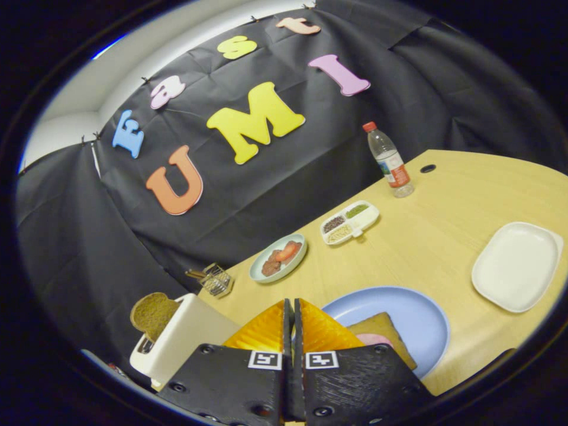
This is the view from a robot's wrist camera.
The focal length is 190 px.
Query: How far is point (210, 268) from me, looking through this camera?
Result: 626 mm
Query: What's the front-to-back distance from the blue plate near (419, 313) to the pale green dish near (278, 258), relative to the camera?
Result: 393 mm
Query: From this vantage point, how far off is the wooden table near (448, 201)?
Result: 299 mm
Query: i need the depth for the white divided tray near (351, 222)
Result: 485 mm
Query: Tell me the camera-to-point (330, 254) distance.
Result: 439 mm
